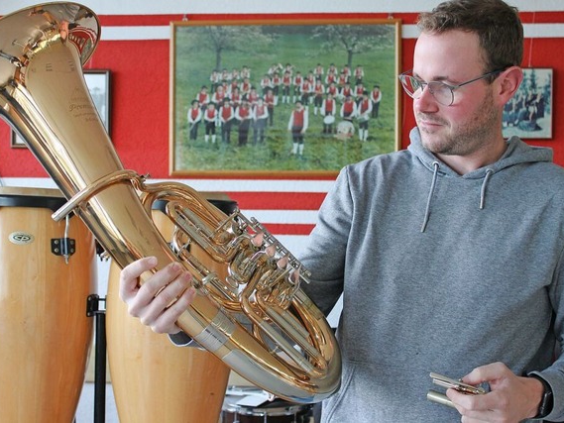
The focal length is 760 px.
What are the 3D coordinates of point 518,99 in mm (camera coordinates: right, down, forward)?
(1011, -478, 3269)

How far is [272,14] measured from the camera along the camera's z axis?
3.37 m

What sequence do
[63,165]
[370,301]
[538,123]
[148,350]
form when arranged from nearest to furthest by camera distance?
[63,165], [370,301], [148,350], [538,123]

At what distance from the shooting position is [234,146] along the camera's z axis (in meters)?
3.38

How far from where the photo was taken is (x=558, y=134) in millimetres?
3284

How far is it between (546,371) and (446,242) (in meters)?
0.24

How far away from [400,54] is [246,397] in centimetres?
171

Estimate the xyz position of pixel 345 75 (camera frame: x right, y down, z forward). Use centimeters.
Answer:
(28, -59, 334)

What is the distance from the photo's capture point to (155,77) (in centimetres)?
343

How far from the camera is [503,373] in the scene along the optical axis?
104 cm

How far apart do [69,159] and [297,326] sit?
42 centimetres

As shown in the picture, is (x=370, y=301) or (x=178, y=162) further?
(x=178, y=162)

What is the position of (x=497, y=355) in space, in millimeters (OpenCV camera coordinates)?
(330, 221, 1175)

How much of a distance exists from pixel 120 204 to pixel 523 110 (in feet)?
8.58

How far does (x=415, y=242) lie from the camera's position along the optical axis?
1.22 metres

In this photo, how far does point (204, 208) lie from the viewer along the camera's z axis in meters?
1.13

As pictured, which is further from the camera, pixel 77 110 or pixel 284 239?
pixel 284 239

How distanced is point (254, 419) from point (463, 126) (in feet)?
4.39

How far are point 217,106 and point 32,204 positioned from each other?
1371 mm

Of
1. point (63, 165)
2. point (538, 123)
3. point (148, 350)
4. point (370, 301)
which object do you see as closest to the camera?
point (63, 165)

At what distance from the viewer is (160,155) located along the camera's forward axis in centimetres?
342

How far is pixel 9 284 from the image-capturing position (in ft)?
7.07

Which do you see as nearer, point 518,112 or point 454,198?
point 454,198
